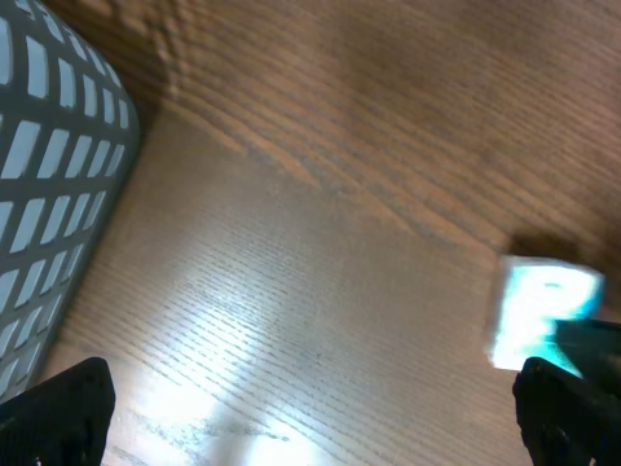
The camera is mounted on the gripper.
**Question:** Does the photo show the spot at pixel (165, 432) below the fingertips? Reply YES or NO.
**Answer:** YES

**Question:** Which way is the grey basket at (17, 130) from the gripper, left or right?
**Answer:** left

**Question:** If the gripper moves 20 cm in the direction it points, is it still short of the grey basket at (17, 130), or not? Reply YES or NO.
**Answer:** NO

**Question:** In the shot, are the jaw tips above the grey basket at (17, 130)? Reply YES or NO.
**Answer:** NO

